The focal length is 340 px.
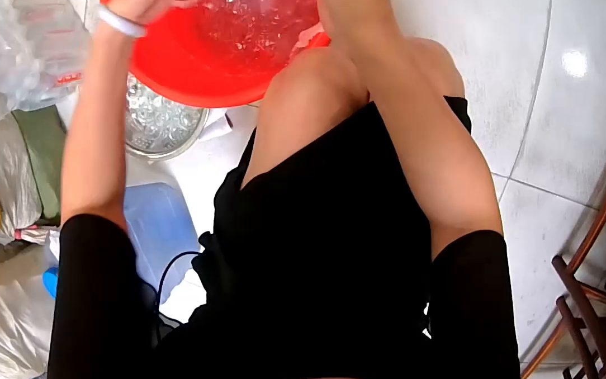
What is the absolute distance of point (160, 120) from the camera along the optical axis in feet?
2.400

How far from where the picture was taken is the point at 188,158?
83.6cm

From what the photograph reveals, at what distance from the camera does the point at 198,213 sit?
0.876 meters

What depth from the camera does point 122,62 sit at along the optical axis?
0.300 m

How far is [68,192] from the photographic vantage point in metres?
0.292

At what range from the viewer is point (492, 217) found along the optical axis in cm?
28.8

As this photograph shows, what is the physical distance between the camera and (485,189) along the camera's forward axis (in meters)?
0.281

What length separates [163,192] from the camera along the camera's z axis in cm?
82.9

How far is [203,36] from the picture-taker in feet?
1.865
